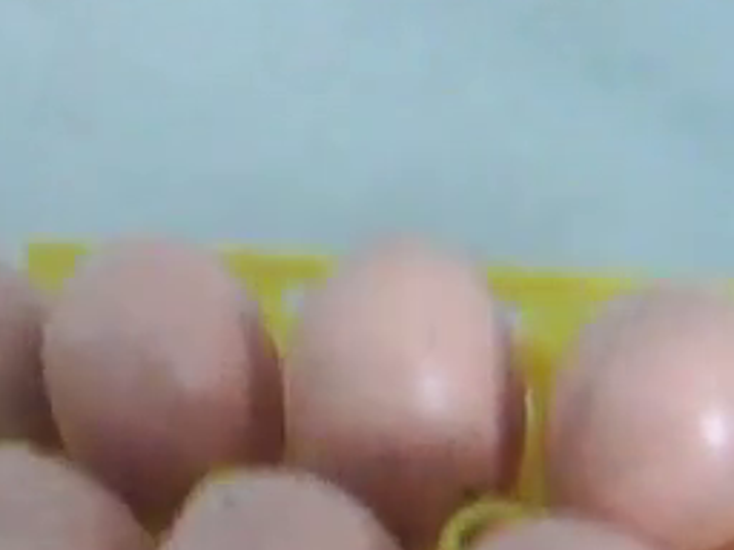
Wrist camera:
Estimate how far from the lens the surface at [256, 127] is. 16.6 inches
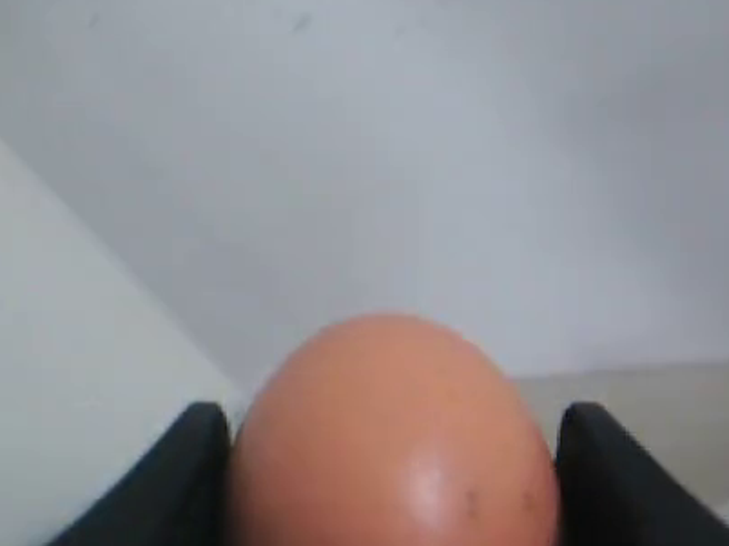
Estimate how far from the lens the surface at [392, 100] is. 22.4 inches
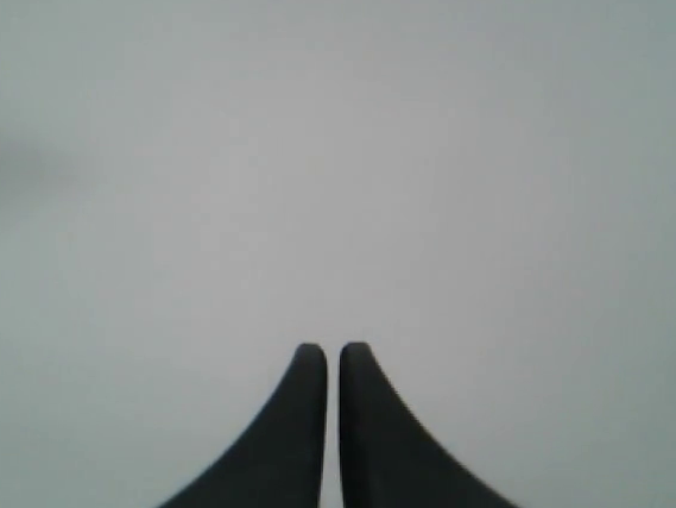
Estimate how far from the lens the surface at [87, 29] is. 14.3 inches
